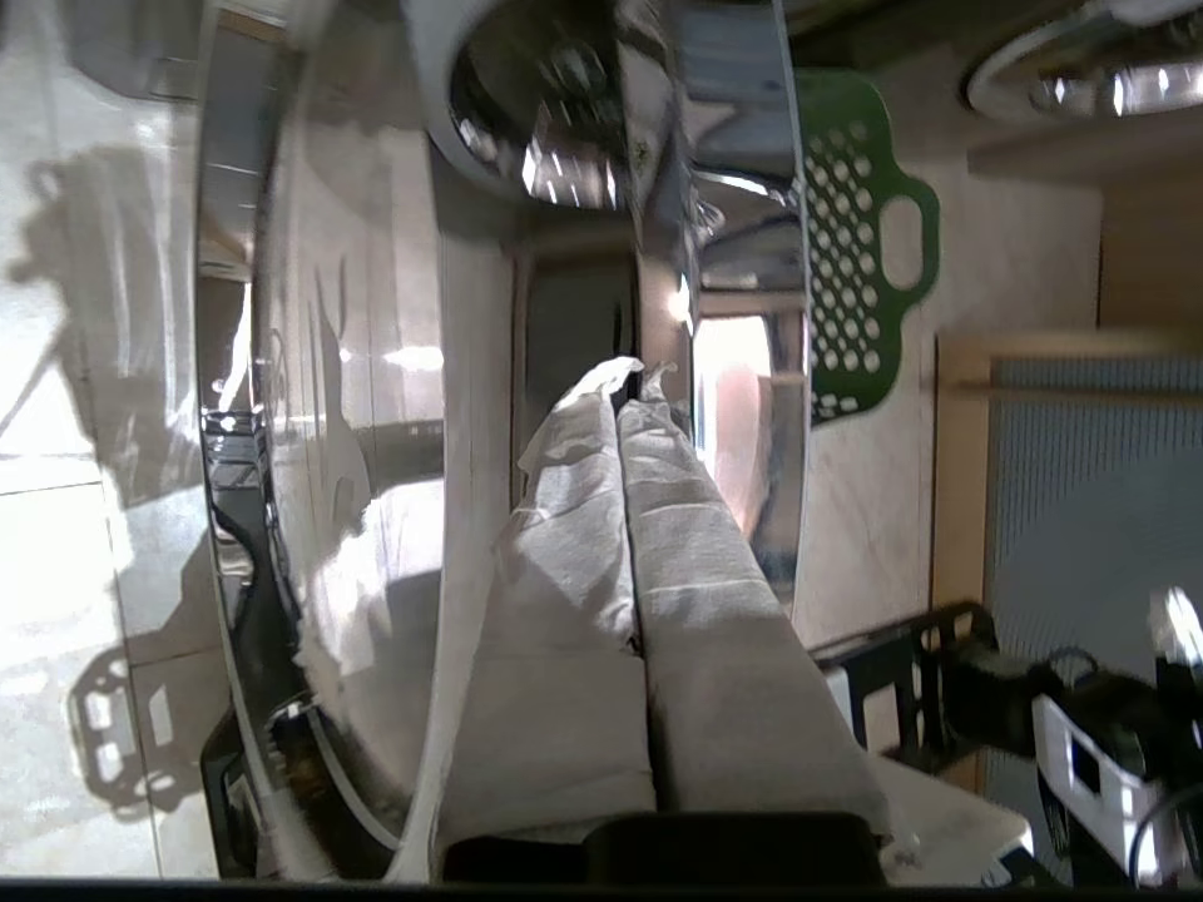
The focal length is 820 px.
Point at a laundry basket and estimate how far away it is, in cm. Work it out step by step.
Pixel: (859, 179)
Endpoints: (864, 78), (879, 403)
Apparent span = √((879 − 864)² + (403 − 78)²) = 325 px
Actual span ≈ 38.5 cm
Distance from the camera = focal length × actual span / apparent span = 820 × 38.5 / 325 = 97.1 cm
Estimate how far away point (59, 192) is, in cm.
84.3
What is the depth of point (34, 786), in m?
0.877
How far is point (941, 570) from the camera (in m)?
1.631
